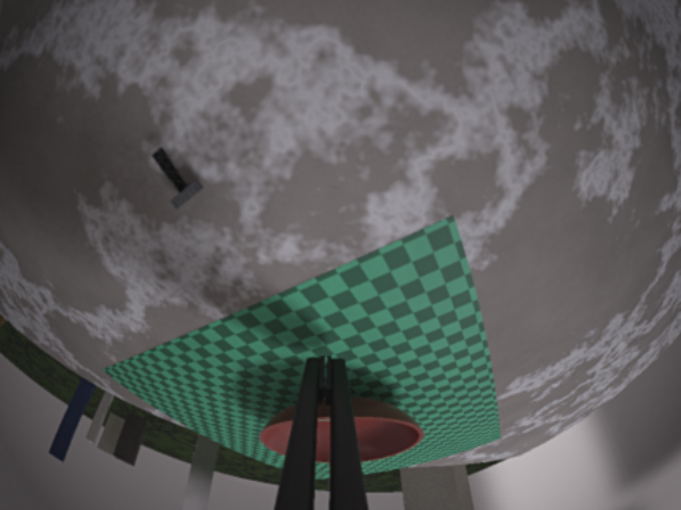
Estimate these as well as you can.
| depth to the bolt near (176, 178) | 7.8 cm |
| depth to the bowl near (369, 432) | 19.2 cm |
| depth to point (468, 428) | 22.5 cm |
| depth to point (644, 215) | 9.2 cm |
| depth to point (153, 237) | 9.8 cm |
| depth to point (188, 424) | 21.8 cm |
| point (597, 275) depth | 11.5 cm |
